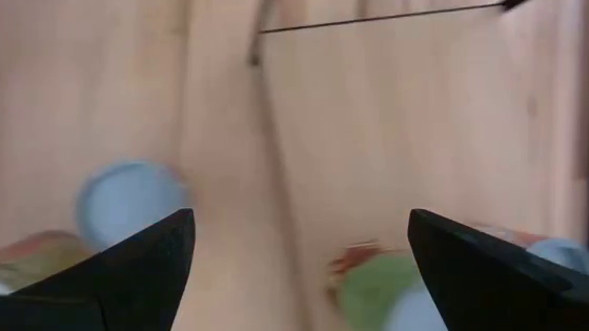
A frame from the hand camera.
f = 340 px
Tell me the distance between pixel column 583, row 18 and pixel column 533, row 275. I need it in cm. roughly 40.9 centimeters
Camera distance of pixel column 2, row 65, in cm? Pixel column 2, row 65 sits about 23.5 centimeters away.
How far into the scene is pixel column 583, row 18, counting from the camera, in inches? That's 13.8 inches.
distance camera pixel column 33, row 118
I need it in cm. Looks like 23.9 centimeters.
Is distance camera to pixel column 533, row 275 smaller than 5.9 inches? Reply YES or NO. YES.
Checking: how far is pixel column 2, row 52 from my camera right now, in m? Estimated at 0.235 meters.
